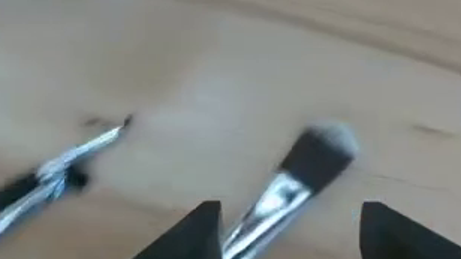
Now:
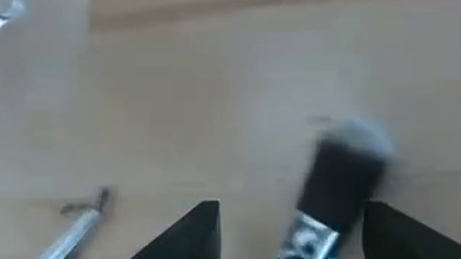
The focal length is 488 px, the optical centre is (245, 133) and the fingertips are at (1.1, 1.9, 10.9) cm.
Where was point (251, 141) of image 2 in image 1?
[253, 115]
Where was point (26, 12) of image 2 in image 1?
out of view
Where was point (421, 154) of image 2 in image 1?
[371, 158]
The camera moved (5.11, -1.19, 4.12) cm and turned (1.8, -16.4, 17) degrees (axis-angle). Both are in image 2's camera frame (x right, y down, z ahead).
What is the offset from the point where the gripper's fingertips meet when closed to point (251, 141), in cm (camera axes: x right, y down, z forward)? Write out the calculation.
Match in image 1: (253, 115)
Lens distortion: small
Corrected for the turn = (253, 115) rotated by (-1.8, 16.4, -17) degrees = (391, 107)
Disparity in x = 391 - 251 = 140 px
Pixels from centre = 391 - 245 = 146 px
Depth = (focal length * move right - pixels from centre * move ahead) / disparity = (488 * 5.11 - 146 * 4.12) / 140 = (2493.68 - 601.52) / 140 = 1892.16 / 140 = 13.5 cm
Right of the camera = (x - centre x) * depth / focal length = (251 - 245) * 13.5 / 488 = 0.2 cm
Down from the camera = (y - centre y) * depth / focal length = (141 - 133) * 13.5 / 488 = 0.2 cm
From the fingertips = (right, down, depth) - fingertips = (0.2, 0.2, 13.5) - (1.1, 1.9, 10.9) = (-0.9, -1.7, 2.6) cm
Between the fingers? no
